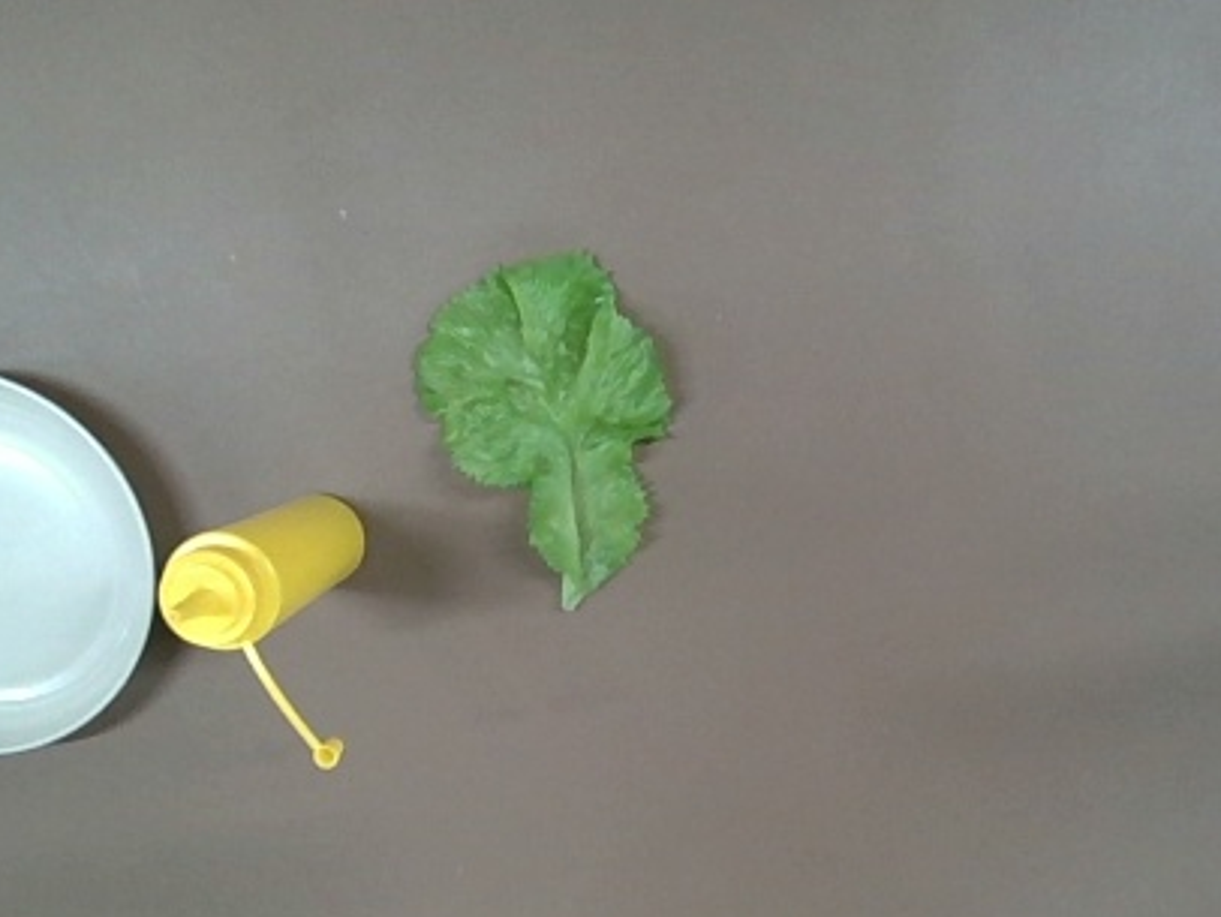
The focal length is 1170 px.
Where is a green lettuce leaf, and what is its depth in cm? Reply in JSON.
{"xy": [545, 389], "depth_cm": 57.1}
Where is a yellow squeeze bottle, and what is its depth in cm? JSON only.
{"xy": [245, 575], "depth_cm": 46.1}
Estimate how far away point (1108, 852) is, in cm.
61.3
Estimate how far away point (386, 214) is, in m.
0.570
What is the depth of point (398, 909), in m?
0.647
